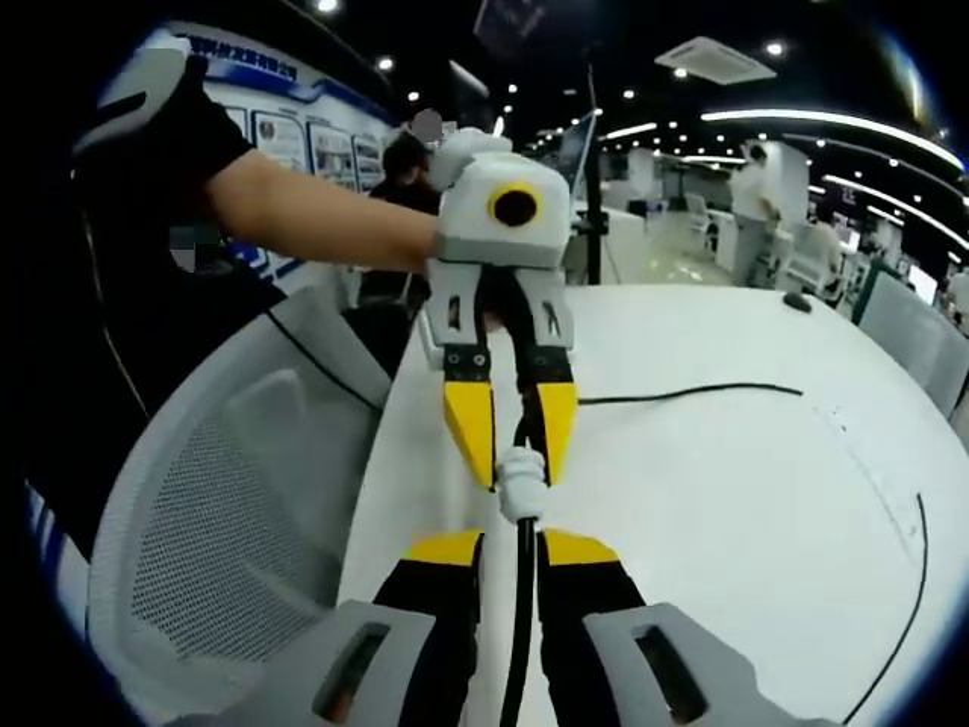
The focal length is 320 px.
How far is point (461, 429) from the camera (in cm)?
14.1
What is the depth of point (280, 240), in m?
0.248
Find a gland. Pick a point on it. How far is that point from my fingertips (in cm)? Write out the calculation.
Where the fingertips would meet: pixel (504, 522), depth ≈ 12.5 cm
Gland: pixel (520, 480), depth ≈ 12.4 cm
Forward = object depth - fingertip depth = 12.4 - 12.5 = -0.1 cm
Right of the fingertips ≈ 0.6 cm
Down from the fingertips ≈ -2.0 cm
Distance = sqrt(forward^2 + right^2 + down^2) = sqrt((-0.1)^2 + 0.6^2 + (-2.0)^2) = 2.1 cm
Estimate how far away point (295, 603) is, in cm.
16.0
